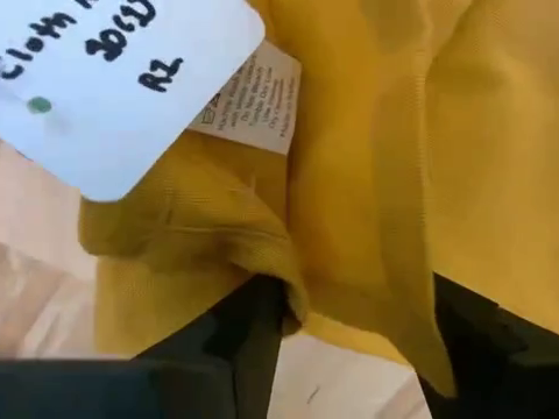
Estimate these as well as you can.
How much farther the point at 72,232 is than the point at 209,25 from the camera: 66 mm.
The scene depth at the white tag at 106,80 is 71 mm.
The range from the camera to the napkin at 490,151 is 126 mm.
The vector from the white tag at 106,80 to the point at 232,93 has a length of 35 mm.
The point at 22,222 lies at roughly 144 mm from the camera.
The point at 232,93 lies at roughly 99 mm from the camera.
